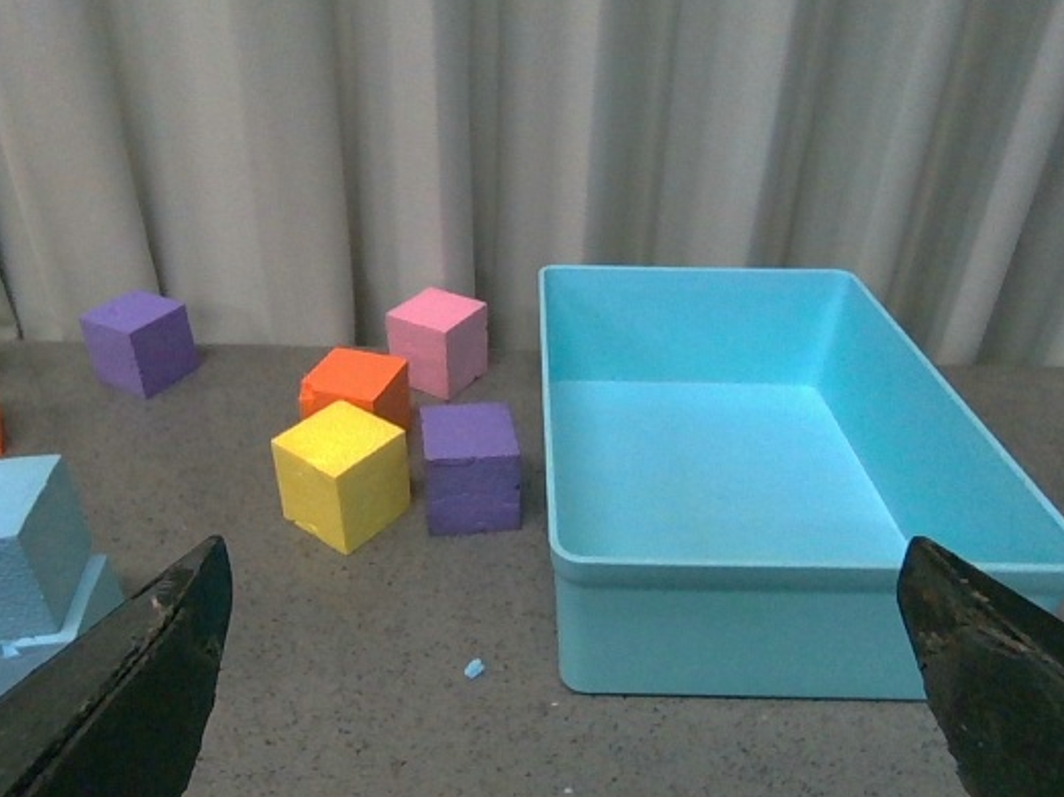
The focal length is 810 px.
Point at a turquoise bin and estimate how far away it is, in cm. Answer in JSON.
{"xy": [757, 579], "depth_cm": 35.1}
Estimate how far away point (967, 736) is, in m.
0.087
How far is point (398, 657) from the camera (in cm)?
43.3
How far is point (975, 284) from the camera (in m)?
0.698
